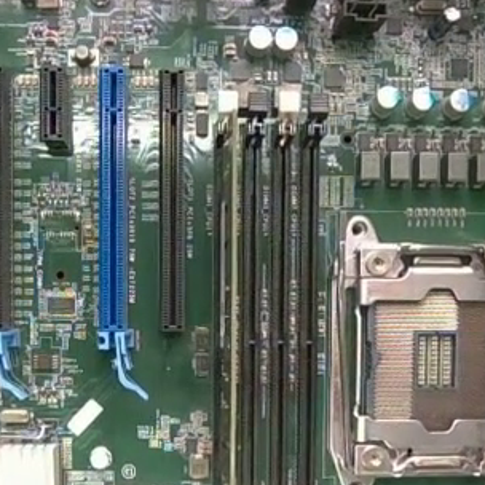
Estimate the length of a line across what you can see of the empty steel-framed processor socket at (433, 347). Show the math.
True size ≈ 8.3 cm
Endpoints: (433, 246), (433, 476)
Apparent size = 476 - 246 = 230 px
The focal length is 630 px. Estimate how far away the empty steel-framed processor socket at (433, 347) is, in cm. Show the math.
Depth = focal length · true size / apparent size = 630 · 8.3 / 230 = 22.7 cm
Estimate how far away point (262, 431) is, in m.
0.226
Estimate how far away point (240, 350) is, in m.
0.225
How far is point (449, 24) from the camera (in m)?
0.217
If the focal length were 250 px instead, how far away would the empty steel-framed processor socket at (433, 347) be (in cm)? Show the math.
Depth = focal length · true size / apparent size = 250 · 8.3 / 230 = 9.0 cm
